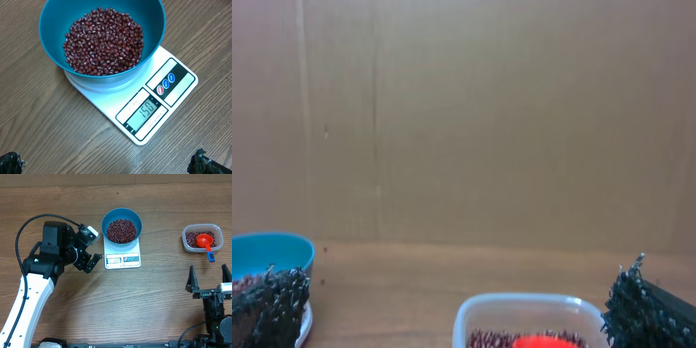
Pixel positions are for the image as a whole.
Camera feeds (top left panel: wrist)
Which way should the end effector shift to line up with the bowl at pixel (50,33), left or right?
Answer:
Left, no doubt.
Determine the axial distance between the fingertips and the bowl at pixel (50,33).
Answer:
The bowl at pixel (50,33): 203 millimetres.
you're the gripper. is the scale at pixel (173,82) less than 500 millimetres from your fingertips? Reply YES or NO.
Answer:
YES
